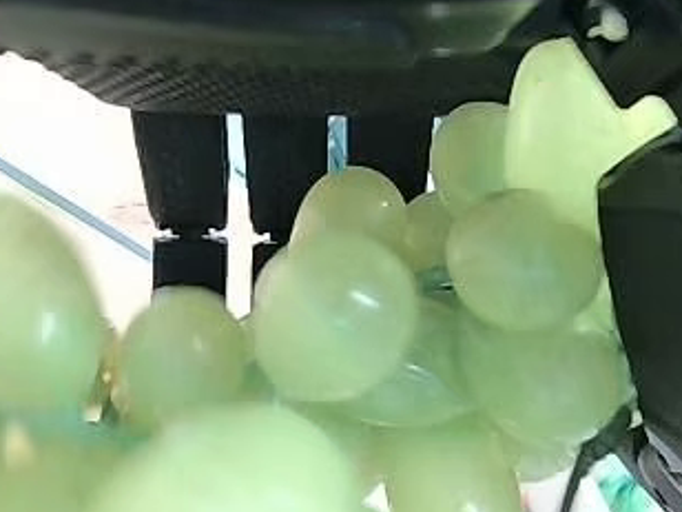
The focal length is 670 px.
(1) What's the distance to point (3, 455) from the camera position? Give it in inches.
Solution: approximately 2.6 in
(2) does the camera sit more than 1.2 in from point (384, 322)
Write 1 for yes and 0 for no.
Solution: 1
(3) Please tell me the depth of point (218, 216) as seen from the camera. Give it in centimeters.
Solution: approximately 13.7 cm
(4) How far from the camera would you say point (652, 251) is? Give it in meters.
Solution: approximately 0.078 m
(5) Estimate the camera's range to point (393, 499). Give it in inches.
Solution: approximately 3.4 in
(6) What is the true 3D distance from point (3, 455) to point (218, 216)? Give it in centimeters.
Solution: approximately 7.8 cm
